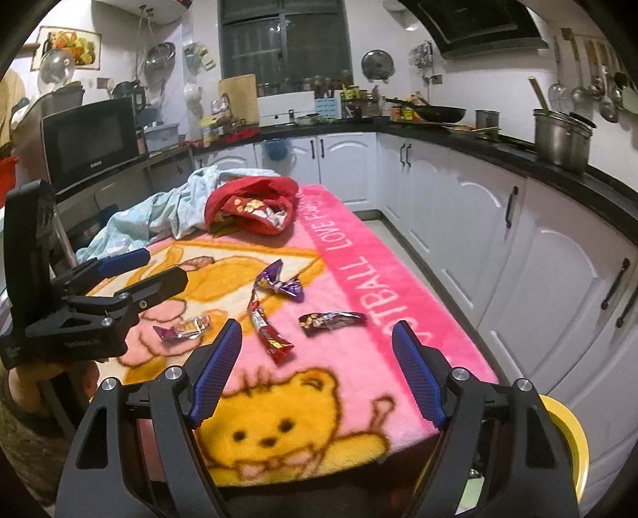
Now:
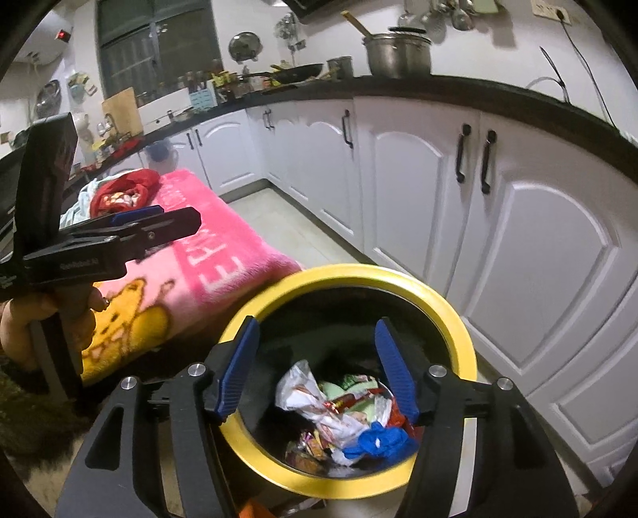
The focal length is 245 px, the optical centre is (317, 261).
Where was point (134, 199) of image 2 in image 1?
[280, 219]
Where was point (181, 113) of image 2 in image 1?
[304, 116]
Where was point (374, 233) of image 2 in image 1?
[497, 317]
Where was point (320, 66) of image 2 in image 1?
[463, 112]
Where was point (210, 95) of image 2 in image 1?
[336, 106]
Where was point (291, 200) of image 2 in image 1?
[403, 242]
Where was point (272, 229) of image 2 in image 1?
hidden
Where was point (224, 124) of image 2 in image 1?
[351, 142]
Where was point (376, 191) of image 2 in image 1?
[518, 279]
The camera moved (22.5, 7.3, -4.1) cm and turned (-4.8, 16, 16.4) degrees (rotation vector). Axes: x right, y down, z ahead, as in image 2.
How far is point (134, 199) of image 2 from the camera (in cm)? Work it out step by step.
In image 1: (280, 219)
Lens distortion: too large to triangulate
Depth by eye ≈ 46.3 cm
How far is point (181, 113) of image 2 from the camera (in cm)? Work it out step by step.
In image 1: (304, 116)
Lens distortion: too large to triangulate
Depth by eye ≈ 155.6 cm
